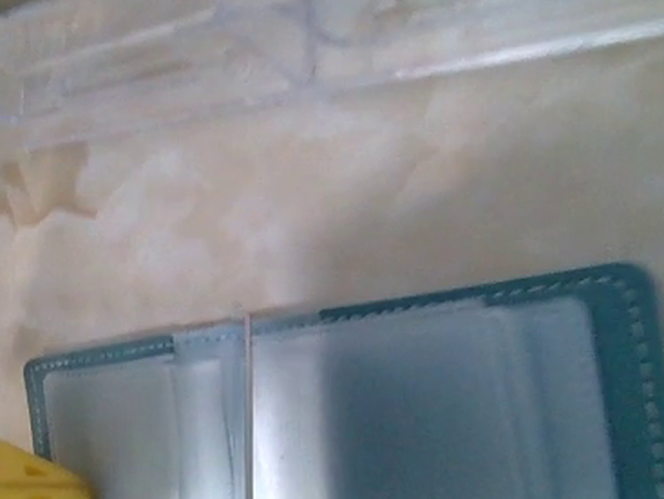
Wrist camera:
Relative to the camera, is pixel (592, 436) farther off than the stand at (388, 0)?
no
Compute the depth difference, pixel (266, 170) minus pixel (585, 46). Use cm.
about 3.1 centimeters
what is distance of pixel (241, 100) to the camera
Use cm.
about 16.0 centimeters
Is pixel (60, 170) nearer the camera than pixel (201, 364) is?
no
